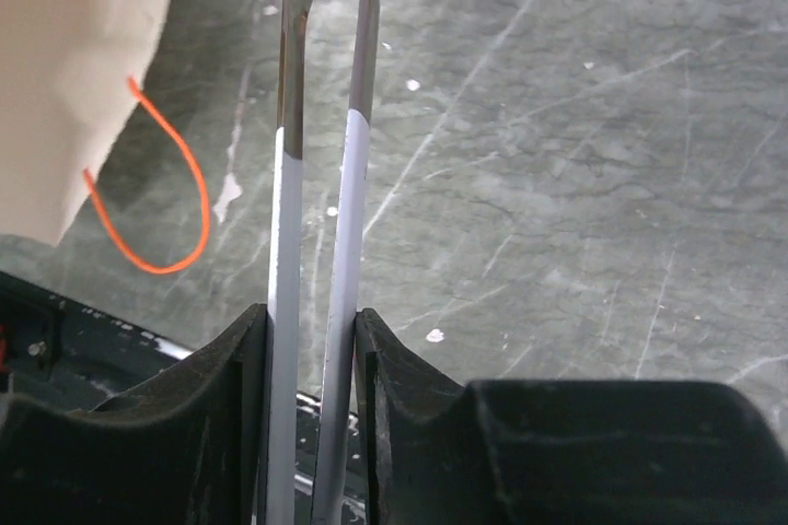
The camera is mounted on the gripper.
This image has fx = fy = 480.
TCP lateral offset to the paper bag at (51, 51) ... left by 20.0 centimeters
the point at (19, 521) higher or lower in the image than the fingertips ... lower
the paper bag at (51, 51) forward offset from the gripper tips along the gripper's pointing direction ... 25.4 centimeters
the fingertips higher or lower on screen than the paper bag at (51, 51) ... lower
